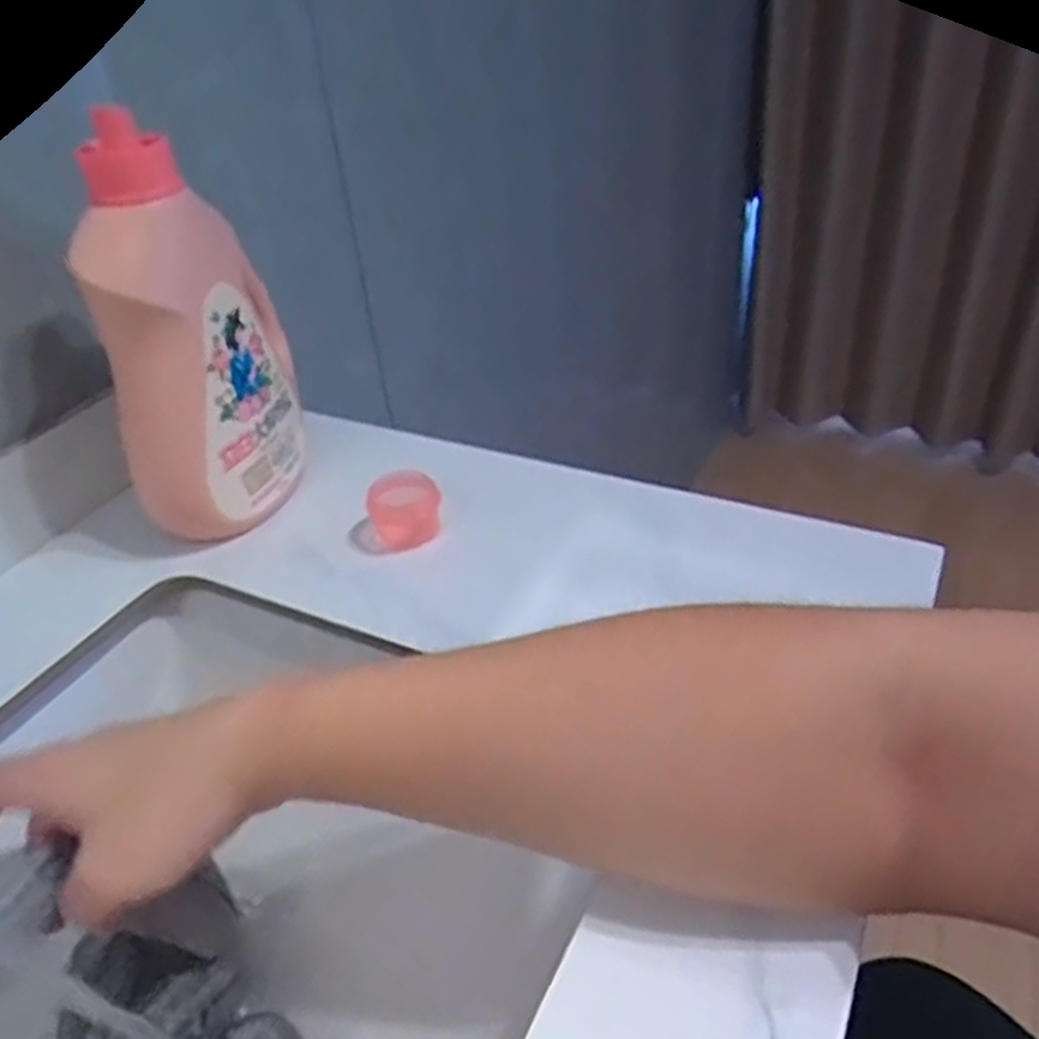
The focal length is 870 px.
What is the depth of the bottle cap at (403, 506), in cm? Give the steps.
Opposite edges: (403, 470), (403, 551)
True span ~ 4.7 cm
Span in the image = 551 - 470 = 81 px
Distance = focal length * true span / span in the image = 870 * 4.7 / 81 = 50.5 cm
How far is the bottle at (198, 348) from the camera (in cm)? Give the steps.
Opposite edges: (114, 104), (240, 535)
True span ~ 25.4 cm
Span in the image = sqrt((240 - 114)**2 + (535 - 104)**2) = 449 px
Distance = focal length * true span / span in the image = 870 * 25.4 / 449 = 49.2 cm
